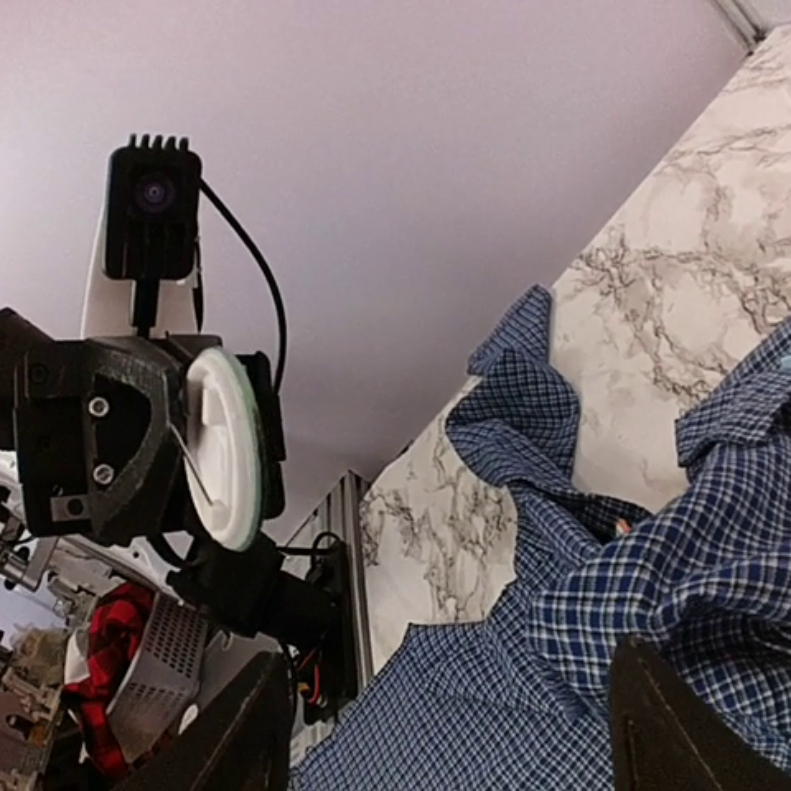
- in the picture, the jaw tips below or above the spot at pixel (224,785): above
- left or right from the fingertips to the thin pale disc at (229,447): left
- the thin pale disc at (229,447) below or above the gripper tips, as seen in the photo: above
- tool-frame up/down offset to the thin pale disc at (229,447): 3.3 cm up
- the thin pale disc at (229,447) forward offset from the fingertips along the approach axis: 2.6 cm
